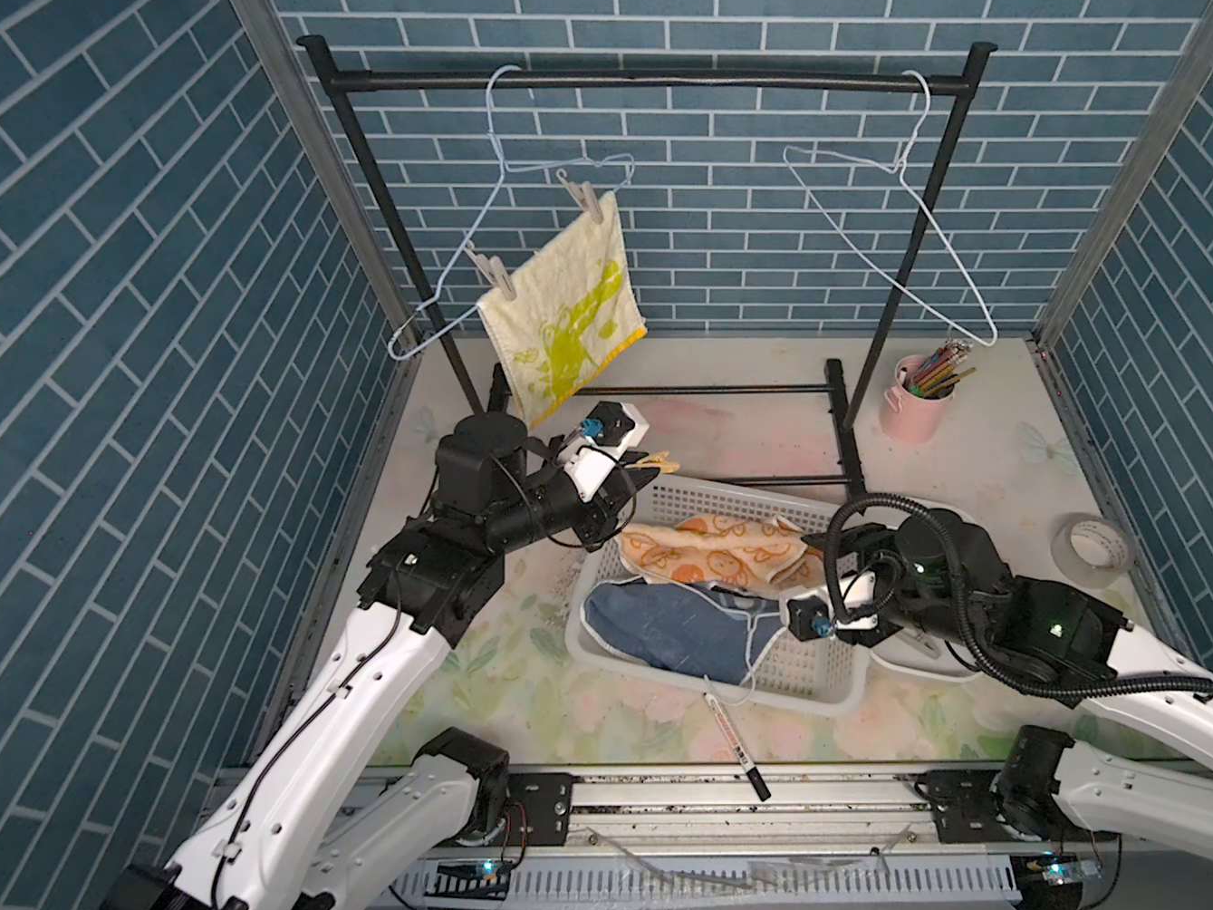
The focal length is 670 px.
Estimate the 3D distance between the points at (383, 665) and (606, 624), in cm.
38.5
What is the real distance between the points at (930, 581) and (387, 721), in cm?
41.7
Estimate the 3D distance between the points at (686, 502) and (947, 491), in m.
0.415
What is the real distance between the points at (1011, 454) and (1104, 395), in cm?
19.6
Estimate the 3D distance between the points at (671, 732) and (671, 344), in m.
0.659
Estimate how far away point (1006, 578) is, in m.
0.548
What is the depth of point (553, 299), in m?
0.819
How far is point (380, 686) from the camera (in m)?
0.449
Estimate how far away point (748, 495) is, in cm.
90.4
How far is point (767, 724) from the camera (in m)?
0.815
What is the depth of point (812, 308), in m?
1.229
